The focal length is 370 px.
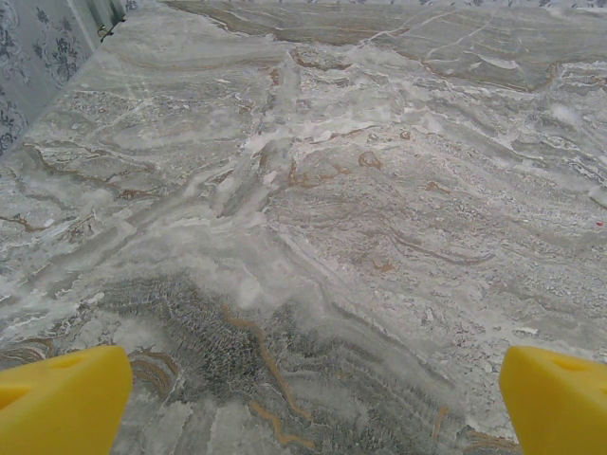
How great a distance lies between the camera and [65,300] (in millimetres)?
177

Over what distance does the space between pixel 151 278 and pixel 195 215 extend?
0.042 m

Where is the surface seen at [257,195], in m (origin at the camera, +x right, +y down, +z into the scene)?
(-0.029, -0.018, 0.213)

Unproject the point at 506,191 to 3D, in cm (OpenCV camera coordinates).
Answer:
(11.2, -2.0, 20.8)

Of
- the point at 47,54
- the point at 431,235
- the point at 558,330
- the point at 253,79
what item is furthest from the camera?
the point at 47,54

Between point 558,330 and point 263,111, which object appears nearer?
point 558,330

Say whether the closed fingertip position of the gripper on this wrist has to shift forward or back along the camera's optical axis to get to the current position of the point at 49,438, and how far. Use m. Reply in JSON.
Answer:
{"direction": "back", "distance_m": 0.025}

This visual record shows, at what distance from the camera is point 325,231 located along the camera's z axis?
196 mm

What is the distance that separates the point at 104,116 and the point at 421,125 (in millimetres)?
222

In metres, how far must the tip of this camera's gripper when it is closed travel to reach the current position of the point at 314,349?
0.068

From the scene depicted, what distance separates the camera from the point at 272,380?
152 mm

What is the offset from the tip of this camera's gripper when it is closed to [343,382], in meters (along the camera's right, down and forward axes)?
(0.013, 0.028, 0.057)

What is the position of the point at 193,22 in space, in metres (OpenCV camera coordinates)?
(-0.108, -0.195, 0.349)

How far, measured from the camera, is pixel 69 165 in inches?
9.22

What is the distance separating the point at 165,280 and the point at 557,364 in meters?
0.161

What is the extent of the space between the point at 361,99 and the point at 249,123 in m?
0.082

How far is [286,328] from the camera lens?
16.5cm

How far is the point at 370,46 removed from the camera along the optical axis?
309 mm

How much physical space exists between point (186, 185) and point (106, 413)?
15.4 centimetres

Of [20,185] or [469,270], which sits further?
[20,185]

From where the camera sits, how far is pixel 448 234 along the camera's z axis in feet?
0.631

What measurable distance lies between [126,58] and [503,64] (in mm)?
308

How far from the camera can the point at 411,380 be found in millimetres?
150

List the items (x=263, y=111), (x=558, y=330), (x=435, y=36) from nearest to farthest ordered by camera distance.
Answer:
(x=558, y=330)
(x=263, y=111)
(x=435, y=36)

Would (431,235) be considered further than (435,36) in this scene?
No

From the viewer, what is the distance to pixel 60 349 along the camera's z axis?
6.38 inches

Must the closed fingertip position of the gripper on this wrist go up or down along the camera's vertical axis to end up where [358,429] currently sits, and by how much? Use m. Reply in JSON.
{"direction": "down", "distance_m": 0.041}
